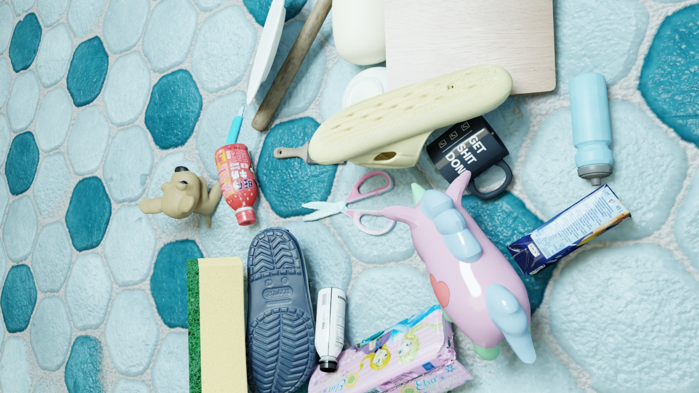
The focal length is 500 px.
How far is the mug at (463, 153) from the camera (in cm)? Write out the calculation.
Opposite edges: (449, 128), (499, 194)
True span: about 10.6 cm
Span in pixels = sqrt((499 - 449)^2 + (194 - 128)^2) = 83 px
Depth = focal length * true span / span in pixels = 500 * 10.6 / 83 = 63.9 cm
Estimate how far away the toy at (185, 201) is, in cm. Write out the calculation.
Opposite edges: (139, 204), (211, 221)
True span: about 13.0 cm
Span in pixels = sqrt((211 - 139)^2 + (221 - 204)^2) = 74 px
Depth = focal length * true span / span in pixels = 500 * 13.0 / 74 = 87.8 cm
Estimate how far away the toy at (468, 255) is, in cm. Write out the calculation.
Opposite edges: (447, 188), (532, 363)
True span: about 22.4 cm
Span in pixels = sqrt((532 - 447)^2 + (363 - 188)^2) = 195 px
Depth = focal length * true span / span in pixels = 500 * 22.4 / 195 = 57.4 cm
